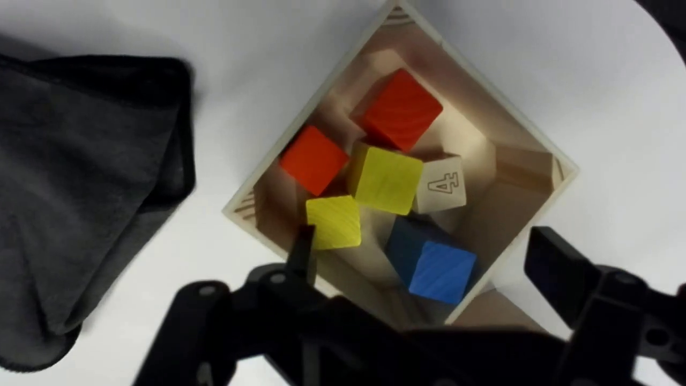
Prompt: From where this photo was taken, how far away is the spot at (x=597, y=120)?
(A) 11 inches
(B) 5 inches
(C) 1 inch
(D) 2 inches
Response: (A) 11 inches

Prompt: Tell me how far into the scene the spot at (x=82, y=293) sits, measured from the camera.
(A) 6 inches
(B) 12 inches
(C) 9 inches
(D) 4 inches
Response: (C) 9 inches

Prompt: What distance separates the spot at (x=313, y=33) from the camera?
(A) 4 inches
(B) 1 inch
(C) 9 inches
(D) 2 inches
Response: (C) 9 inches

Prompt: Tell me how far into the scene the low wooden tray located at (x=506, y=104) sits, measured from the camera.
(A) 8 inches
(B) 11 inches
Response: (A) 8 inches

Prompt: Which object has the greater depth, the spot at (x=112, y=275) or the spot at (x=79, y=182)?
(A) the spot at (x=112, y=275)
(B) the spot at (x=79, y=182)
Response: (A) the spot at (x=112, y=275)

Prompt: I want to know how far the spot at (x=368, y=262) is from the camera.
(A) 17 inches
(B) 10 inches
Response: (B) 10 inches

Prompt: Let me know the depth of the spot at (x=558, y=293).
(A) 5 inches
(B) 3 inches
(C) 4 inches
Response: (A) 5 inches

